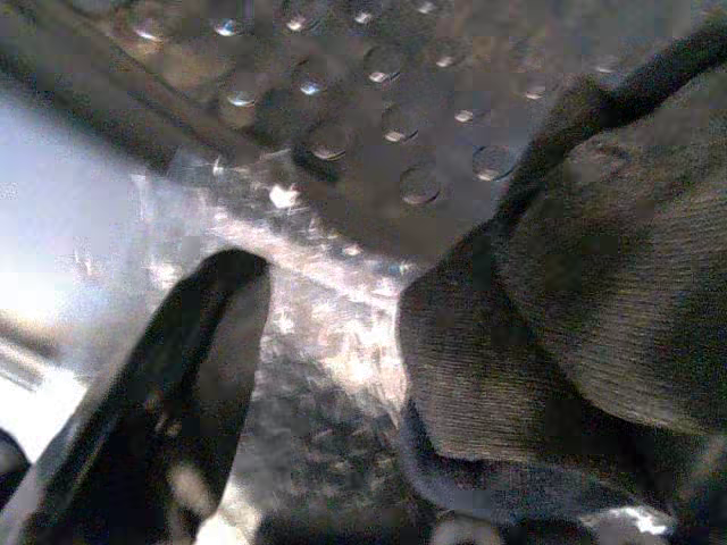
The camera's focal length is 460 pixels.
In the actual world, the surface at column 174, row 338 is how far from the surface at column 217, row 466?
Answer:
24mm
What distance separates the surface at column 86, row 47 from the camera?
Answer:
226mm
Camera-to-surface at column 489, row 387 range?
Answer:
65mm
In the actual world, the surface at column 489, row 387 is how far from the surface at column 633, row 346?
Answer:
19mm
